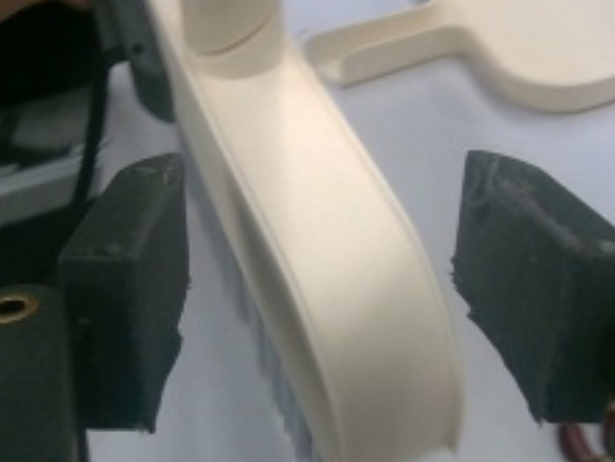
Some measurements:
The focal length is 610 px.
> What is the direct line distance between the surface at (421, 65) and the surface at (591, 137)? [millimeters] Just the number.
99
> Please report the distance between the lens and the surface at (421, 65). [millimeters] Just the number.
334
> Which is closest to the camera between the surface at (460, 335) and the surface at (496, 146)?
surface at (460, 335)
